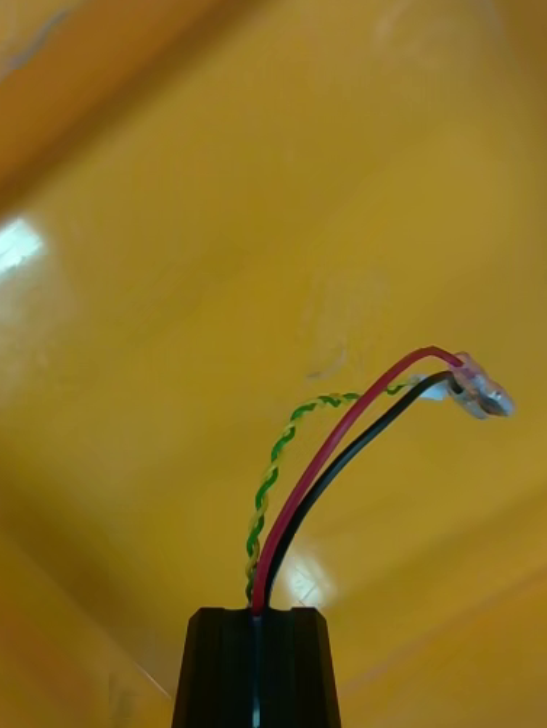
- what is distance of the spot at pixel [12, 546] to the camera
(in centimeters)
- 25 cm
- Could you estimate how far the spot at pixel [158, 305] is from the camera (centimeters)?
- 22 cm
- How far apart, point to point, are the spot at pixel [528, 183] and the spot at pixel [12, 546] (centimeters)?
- 26 cm
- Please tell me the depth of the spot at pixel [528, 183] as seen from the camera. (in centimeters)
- 21 cm
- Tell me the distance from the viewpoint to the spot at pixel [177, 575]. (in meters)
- 0.26 m
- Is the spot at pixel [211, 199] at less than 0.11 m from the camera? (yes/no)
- No
